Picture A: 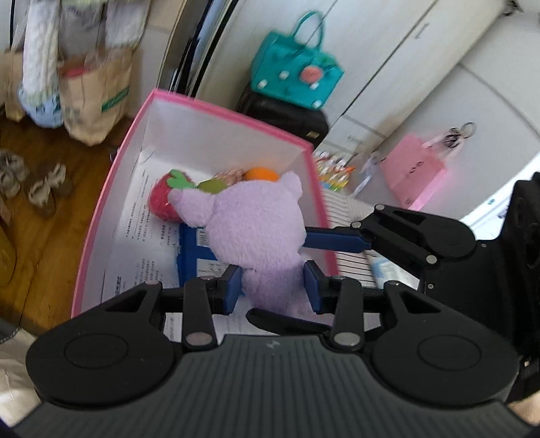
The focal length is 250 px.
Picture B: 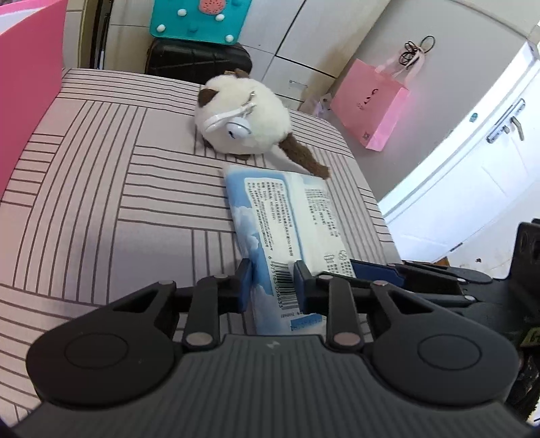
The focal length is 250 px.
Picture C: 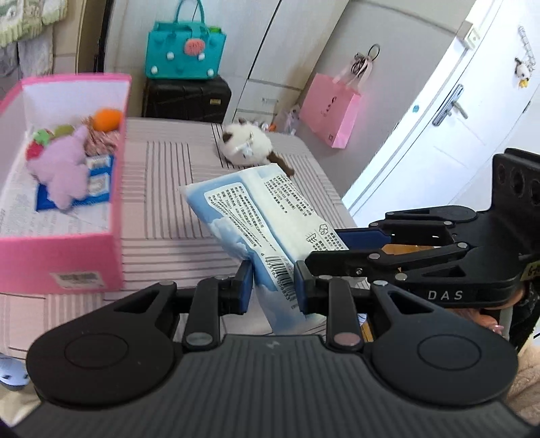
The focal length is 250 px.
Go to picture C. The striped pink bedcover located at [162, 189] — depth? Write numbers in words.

Three hundred thirty-five millimetres

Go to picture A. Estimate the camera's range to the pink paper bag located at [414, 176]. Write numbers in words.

Nine hundred ninety-six millimetres

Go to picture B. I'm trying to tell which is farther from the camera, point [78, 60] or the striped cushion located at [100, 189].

Point [78, 60]

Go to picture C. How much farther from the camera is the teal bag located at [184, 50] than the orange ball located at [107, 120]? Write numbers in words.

Four hundred thirty-six millimetres

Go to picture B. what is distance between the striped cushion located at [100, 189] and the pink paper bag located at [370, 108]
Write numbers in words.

Eight hundred seventy-five millimetres

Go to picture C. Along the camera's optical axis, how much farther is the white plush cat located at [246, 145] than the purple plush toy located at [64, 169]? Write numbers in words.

One hundred fifty-nine millimetres

